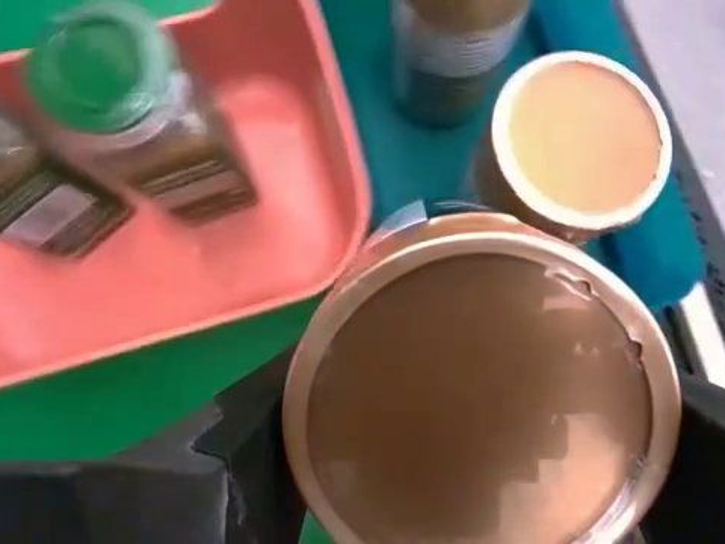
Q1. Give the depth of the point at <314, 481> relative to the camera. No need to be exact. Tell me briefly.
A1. Maybe 76 mm.

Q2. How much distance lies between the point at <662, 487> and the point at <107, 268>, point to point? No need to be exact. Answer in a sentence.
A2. I'd say 265 mm.

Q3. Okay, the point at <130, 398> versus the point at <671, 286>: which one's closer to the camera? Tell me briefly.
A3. The point at <671, 286>, it seems.

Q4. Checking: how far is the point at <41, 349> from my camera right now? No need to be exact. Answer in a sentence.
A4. It's 256 mm away.

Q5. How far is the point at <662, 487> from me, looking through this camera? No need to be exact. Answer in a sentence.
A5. It's 69 mm away.

